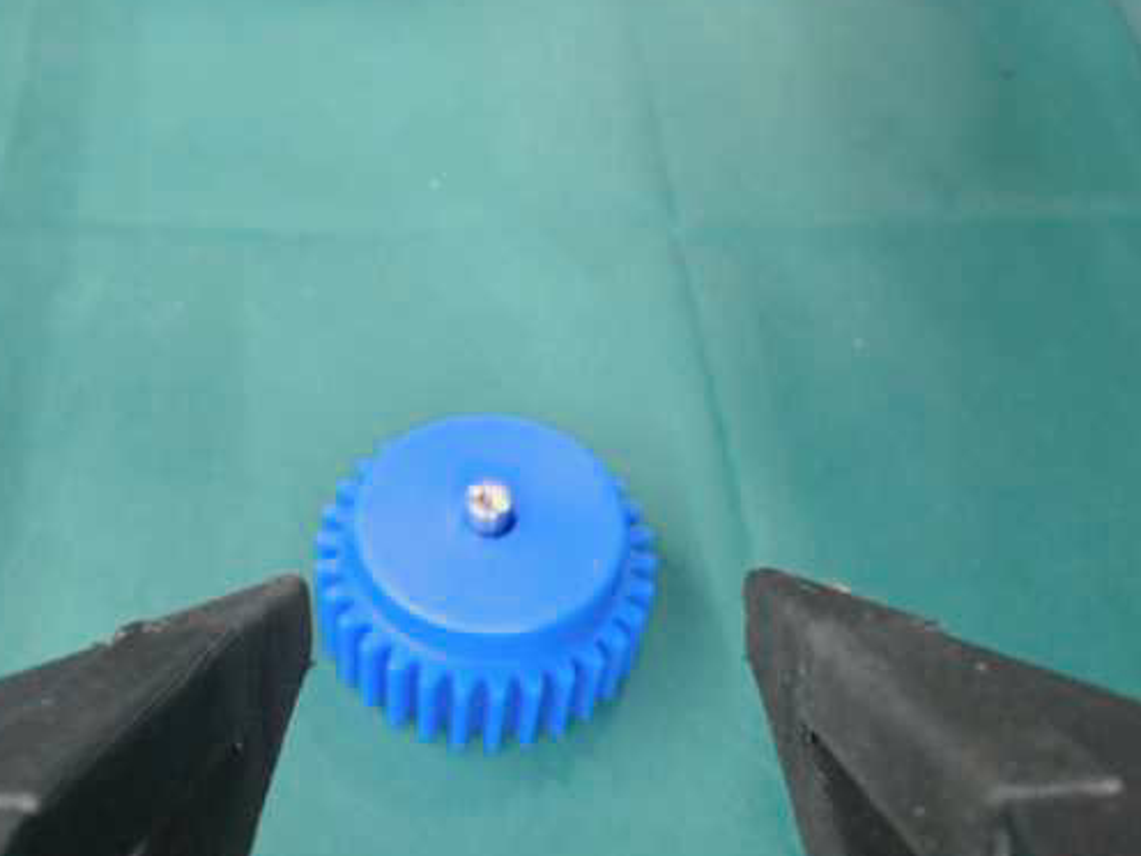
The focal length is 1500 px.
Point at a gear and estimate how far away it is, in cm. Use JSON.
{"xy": [484, 578], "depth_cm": 38.7}
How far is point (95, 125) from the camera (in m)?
0.535
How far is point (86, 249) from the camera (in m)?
0.498
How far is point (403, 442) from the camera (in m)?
0.414
